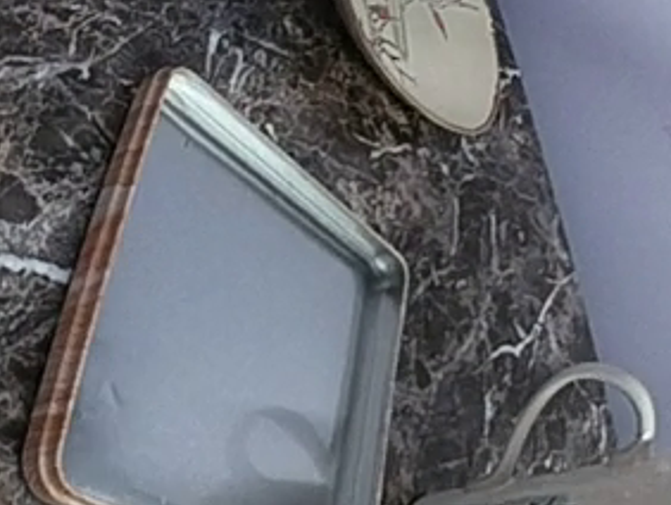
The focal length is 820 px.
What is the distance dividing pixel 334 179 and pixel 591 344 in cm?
35.9

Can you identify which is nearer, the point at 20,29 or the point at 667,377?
the point at 20,29

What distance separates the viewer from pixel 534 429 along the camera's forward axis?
537 millimetres

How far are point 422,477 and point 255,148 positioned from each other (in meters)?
0.190

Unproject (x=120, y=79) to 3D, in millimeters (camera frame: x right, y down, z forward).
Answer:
(-82, -65, 297)

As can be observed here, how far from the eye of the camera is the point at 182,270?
304 mm

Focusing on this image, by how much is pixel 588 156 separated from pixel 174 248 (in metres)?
0.518

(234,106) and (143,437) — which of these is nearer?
(143,437)

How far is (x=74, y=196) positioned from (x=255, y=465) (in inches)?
4.93

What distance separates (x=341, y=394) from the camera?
368mm

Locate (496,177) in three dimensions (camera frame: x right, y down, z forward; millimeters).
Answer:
(114, -53, 569)

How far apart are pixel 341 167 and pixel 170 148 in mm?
119

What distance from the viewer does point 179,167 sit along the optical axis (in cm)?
31.3

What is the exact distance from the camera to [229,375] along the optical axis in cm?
31.3

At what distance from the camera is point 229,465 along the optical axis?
0.302 metres

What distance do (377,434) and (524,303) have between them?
239 mm

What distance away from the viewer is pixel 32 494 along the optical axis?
0.758ft

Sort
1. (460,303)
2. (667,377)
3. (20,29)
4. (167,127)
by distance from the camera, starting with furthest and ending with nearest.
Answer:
1. (667,377)
2. (460,303)
3. (167,127)
4. (20,29)

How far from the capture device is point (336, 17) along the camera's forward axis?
1.435 feet

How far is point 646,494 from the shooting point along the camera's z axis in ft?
1.022

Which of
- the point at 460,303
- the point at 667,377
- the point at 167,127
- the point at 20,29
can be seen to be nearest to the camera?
the point at 20,29

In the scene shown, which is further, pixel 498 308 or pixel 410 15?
pixel 498 308

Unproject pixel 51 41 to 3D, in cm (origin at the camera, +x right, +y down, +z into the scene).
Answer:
(-10.1, -7.4, 27.2)
